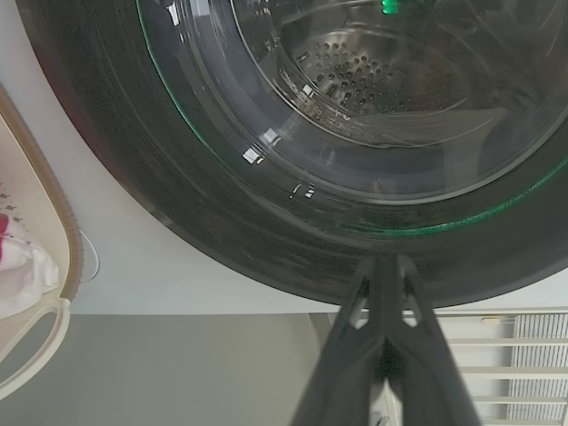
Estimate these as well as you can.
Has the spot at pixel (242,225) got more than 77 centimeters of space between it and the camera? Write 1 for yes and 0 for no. 0
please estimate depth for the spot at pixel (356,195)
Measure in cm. 38.8 centimeters
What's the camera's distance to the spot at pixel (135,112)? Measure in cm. 35.4 centimeters
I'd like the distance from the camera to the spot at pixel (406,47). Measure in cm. 34.5 centimeters
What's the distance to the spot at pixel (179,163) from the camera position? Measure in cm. 37.2 centimeters
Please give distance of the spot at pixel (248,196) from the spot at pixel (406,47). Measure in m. 0.179 meters
